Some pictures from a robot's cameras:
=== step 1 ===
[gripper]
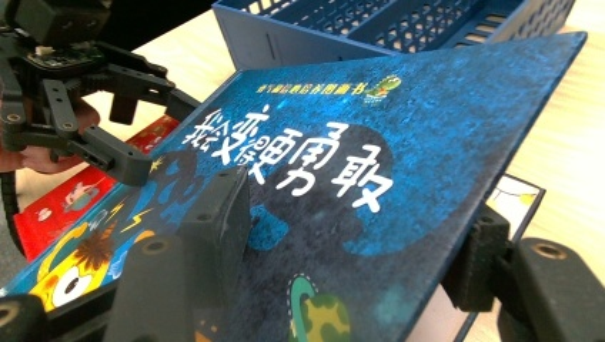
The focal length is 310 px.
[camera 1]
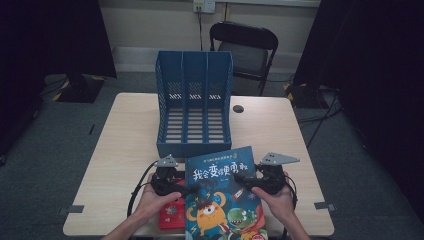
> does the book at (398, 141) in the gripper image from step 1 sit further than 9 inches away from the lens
Nope
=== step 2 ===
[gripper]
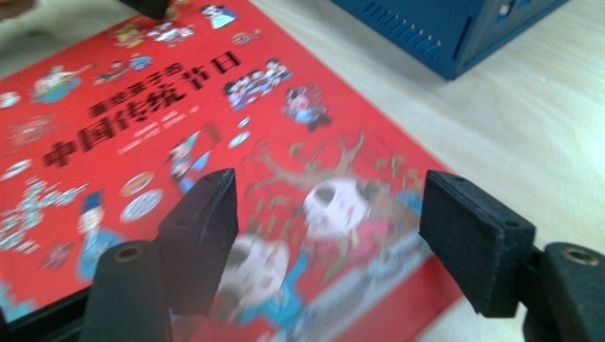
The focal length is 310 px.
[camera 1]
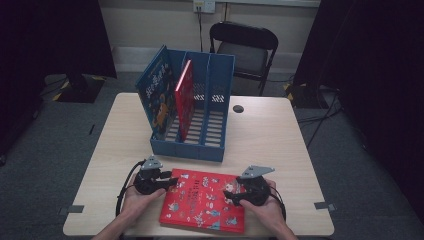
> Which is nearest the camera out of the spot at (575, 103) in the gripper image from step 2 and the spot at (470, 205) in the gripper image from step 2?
spot at (470, 205) in the gripper image from step 2
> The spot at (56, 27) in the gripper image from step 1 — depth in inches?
7.7
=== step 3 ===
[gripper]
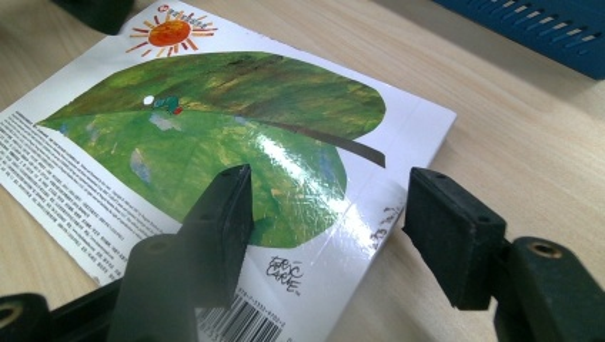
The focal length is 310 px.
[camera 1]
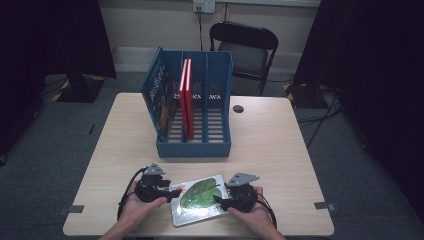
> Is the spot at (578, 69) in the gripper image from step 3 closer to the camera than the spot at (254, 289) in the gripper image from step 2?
Nope
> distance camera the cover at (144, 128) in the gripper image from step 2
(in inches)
6.7
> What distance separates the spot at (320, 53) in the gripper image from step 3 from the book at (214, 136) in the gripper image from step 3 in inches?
3.4
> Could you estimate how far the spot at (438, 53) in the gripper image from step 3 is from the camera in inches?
6.5
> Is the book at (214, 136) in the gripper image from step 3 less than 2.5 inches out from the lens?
Nope
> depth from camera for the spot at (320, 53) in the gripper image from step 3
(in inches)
6.7
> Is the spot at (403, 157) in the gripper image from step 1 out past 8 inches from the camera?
Nope
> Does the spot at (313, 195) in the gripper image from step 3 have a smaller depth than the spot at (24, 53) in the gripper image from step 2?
Yep
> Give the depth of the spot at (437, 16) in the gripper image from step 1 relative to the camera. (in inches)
11.8
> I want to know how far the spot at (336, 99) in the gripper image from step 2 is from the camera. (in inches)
6.7
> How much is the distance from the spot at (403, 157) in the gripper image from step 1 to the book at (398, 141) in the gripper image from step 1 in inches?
0.3
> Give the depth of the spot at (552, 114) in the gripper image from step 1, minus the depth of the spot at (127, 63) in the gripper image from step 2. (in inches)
2.0
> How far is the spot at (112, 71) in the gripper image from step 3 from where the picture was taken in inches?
6.4
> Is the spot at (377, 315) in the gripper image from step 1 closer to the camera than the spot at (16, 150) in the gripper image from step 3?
Yep
